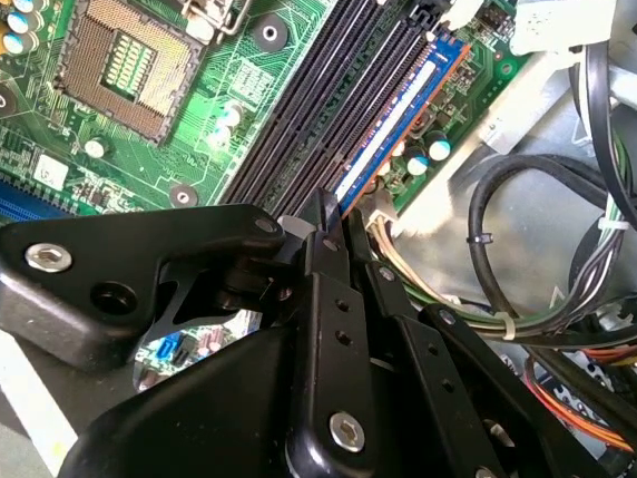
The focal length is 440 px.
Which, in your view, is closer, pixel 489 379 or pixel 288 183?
pixel 489 379

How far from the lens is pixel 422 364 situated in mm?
86

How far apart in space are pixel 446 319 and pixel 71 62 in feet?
0.494

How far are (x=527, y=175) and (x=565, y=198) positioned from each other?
21 mm

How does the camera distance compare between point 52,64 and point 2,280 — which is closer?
point 2,280

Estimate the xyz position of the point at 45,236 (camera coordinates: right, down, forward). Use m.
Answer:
(-0.045, 0.000, 0.072)

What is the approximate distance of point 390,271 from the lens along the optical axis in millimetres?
126

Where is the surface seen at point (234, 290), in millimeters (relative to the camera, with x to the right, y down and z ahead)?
(-20, 12, 107)

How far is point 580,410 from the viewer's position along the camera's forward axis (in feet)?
0.650

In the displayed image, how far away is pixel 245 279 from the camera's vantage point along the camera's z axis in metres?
0.107

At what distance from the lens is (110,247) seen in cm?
7.7

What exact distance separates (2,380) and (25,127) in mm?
136

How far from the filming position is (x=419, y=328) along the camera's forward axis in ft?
0.321

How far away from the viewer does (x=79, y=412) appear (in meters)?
0.061

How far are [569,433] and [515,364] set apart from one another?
0.536ft

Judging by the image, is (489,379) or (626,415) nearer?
(489,379)

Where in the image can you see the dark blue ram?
(398, 122)

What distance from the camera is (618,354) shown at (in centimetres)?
17.1
